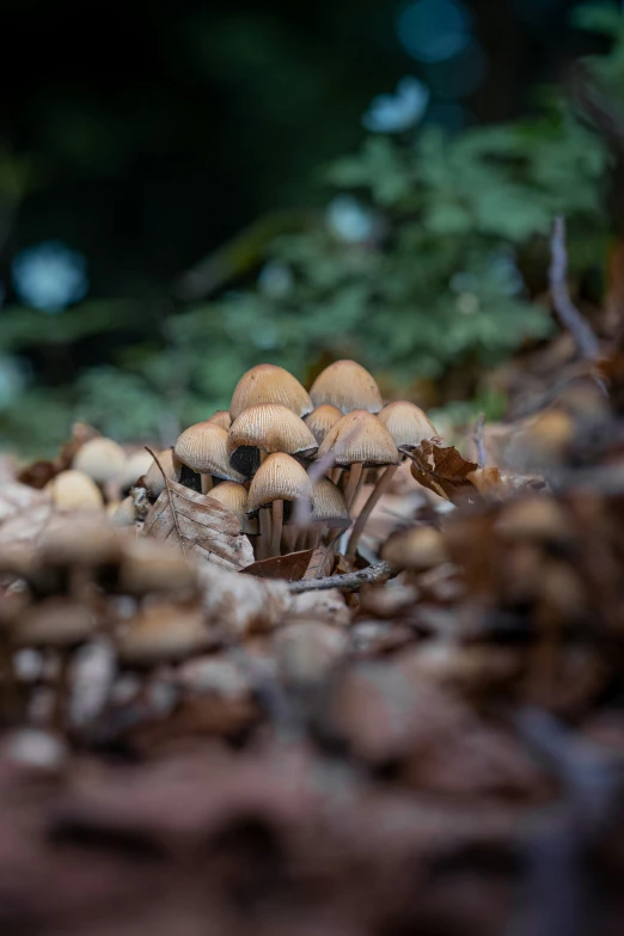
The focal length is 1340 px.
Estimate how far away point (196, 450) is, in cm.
42.9
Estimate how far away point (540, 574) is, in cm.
29.4
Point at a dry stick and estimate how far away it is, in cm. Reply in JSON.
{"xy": [564, 298], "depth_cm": 51.6}
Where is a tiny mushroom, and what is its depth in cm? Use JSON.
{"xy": [275, 493], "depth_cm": 40.8}
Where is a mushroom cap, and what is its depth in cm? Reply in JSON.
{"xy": [163, 635], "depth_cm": 29.7}
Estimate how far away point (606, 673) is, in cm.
29.1
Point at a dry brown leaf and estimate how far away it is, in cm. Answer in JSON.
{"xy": [199, 527], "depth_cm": 42.4}
